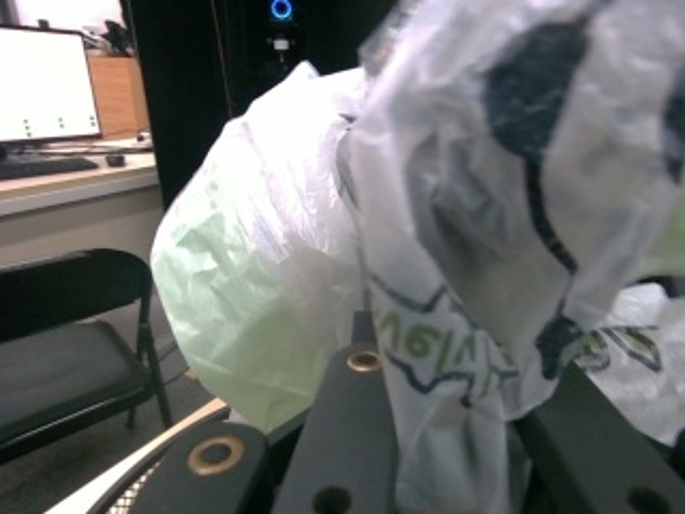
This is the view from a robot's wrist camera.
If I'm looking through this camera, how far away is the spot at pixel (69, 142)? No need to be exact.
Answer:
181 cm
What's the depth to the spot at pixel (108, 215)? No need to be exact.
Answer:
166 cm
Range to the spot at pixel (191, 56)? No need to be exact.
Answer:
149 cm
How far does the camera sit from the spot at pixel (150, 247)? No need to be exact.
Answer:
182 cm
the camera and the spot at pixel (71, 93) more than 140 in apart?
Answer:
no
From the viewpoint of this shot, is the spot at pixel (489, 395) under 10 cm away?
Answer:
yes
